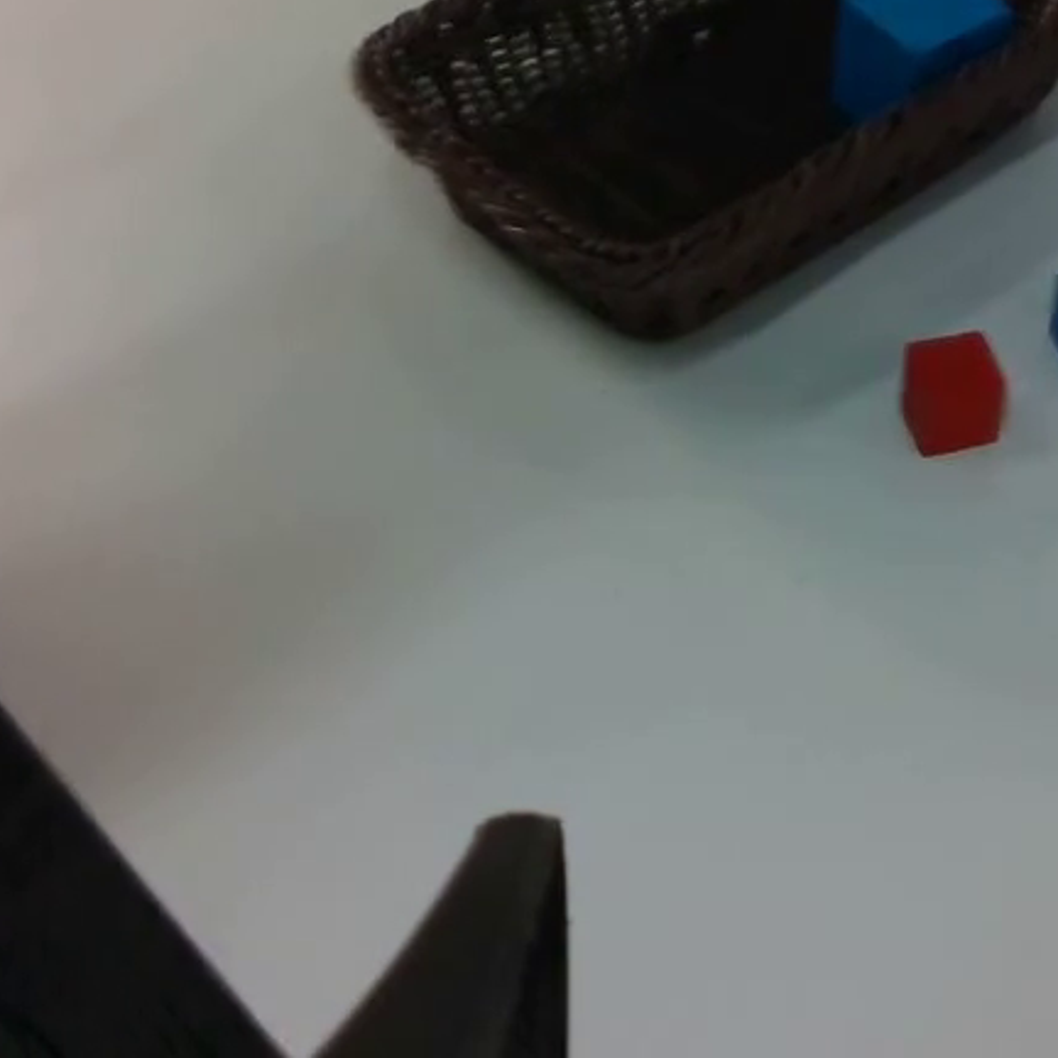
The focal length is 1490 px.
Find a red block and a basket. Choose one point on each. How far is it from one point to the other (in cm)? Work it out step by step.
Red block: at (953, 393), depth ≈ 51.4 cm
Basket: at (655, 251), depth ≈ 50.9 cm
Difference across the image ≈ 11.4 cm
Depth difference = 51.4 - 50.9 = 0.5 cm
Distance = sqrt(difference across the image^2 + depth difference^2) = sqrt(11.4^2 + 0.5^2) = 11.4 cm
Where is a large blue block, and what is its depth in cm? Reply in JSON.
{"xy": [917, 30], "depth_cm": 58.6}
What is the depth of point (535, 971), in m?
0.092
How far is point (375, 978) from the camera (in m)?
0.412
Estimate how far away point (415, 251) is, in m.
0.619
